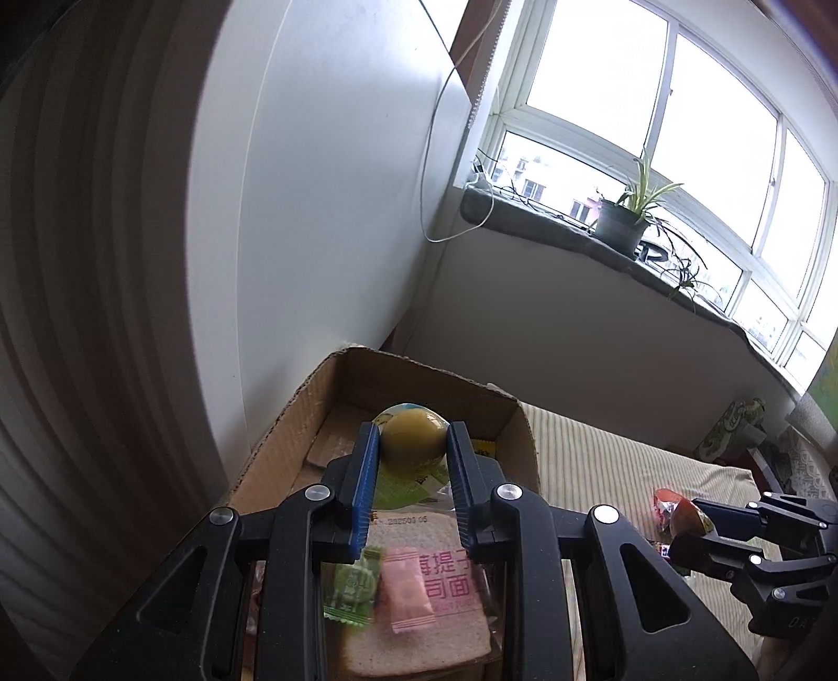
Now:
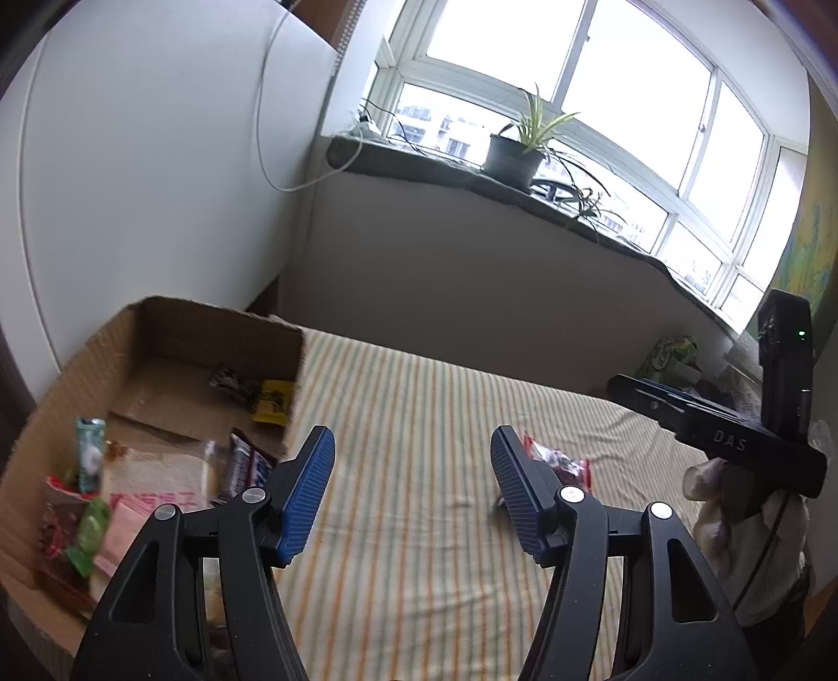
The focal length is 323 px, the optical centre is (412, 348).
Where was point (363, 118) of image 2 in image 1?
[477, 168]
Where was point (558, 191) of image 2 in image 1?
[649, 251]
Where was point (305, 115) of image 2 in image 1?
[445, 166]
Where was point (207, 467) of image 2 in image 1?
hidden
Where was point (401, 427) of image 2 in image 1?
[571, 482]
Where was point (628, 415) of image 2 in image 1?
[713, 474]
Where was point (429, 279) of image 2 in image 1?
[544, 337]
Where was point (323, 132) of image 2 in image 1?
[456, 183]
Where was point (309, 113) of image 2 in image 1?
[448, 164]
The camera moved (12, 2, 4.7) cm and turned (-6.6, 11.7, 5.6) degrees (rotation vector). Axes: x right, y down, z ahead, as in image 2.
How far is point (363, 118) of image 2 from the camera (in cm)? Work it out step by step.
In image 1: (477, 168)
Lens distortion: too large to triangulate
Depth ≈ 79.7 cm
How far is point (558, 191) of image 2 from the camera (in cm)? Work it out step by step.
In image 1: (649, 251)
Lens distortion: too large to triangulate
Depth ≈ 104.4 cm
